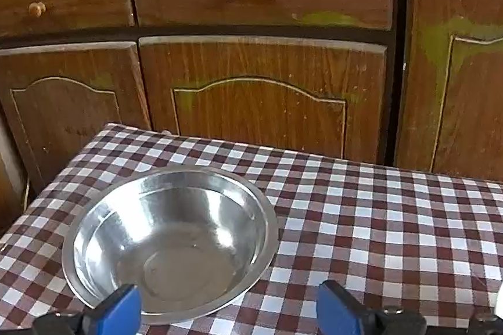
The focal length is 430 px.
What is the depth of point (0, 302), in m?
0.33
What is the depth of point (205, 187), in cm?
38.1
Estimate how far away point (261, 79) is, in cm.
59.7
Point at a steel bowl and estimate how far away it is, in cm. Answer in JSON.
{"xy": [189, 234], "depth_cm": 38.8}
